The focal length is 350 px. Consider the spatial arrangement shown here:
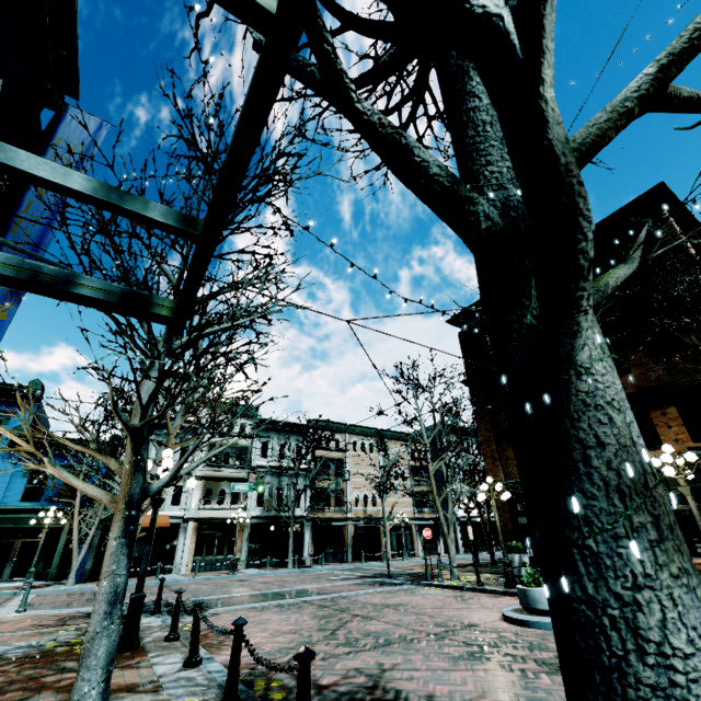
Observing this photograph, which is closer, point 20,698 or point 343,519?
point 20,698

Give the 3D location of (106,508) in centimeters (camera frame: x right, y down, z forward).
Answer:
(-1574, 1022, 2264)

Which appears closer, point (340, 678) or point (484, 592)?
point (340, 678)

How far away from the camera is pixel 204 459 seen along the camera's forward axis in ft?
17.0

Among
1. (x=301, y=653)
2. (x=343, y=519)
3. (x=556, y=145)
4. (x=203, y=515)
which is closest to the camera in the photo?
(x=556, y=145)

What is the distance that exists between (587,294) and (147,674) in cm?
772

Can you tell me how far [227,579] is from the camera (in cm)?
1988

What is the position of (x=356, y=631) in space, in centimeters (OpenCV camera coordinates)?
(14, 632, 788)

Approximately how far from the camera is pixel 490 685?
4848 millimetres

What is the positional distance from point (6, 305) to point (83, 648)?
4.35 m

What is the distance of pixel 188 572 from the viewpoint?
23.5 meters

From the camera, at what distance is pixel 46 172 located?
149 cm

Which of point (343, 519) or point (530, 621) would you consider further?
point (343, 519)

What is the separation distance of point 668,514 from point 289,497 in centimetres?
3123

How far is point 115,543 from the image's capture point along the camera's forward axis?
171 inches

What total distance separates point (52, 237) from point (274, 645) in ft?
27.6

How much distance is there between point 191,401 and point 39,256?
7891mm

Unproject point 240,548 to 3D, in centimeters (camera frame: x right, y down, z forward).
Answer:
(-807, 1449, 2569)

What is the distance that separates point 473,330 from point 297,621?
57.0 ft

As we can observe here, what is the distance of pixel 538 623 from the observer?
7.54 metres

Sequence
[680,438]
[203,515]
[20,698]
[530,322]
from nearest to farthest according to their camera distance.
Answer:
[530,322]
[20,698]
[680,438]
[203,515]

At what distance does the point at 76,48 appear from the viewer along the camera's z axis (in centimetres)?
638

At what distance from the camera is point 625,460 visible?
0.83 m
